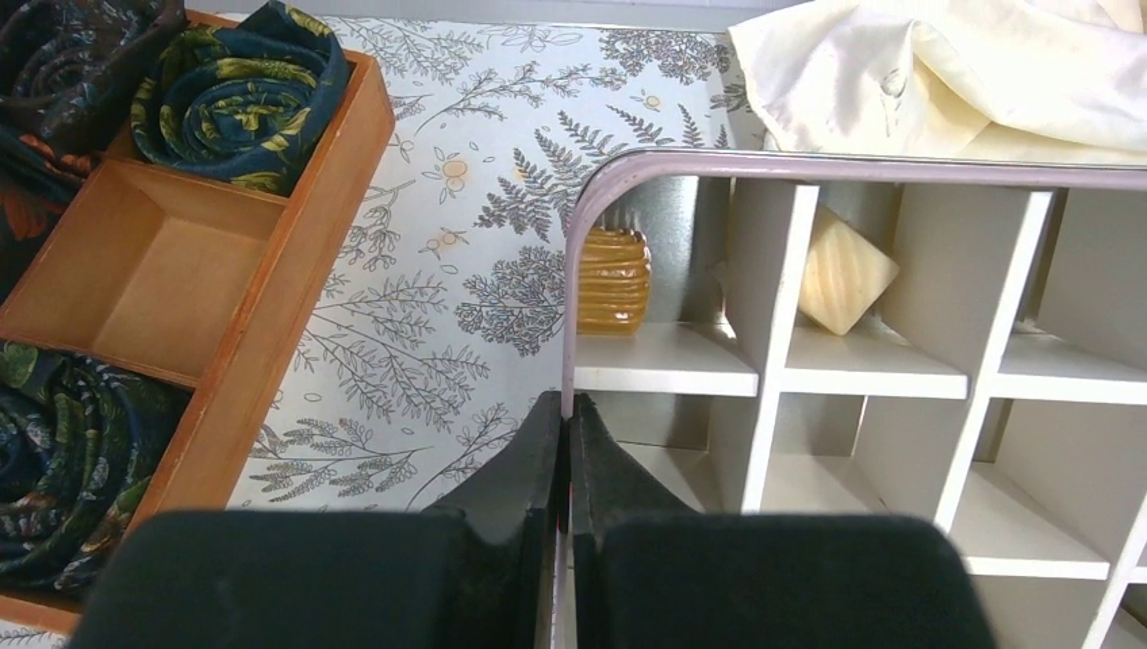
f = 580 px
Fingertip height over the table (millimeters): 126
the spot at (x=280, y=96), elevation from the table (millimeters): 38
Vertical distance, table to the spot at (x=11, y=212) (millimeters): 63
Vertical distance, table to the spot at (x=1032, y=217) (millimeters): 183
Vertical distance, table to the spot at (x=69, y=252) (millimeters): 40
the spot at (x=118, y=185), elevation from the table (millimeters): 38
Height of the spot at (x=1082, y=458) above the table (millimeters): 134
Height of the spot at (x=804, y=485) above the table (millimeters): 109
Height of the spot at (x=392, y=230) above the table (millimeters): 0
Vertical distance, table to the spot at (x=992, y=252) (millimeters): 173
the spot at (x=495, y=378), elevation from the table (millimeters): 0
